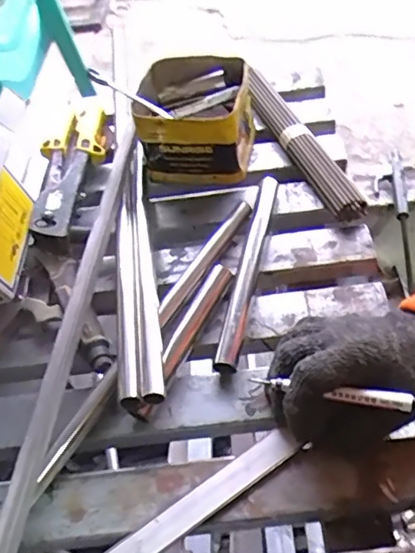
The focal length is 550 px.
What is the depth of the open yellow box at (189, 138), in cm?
63.6
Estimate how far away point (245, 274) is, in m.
0.526
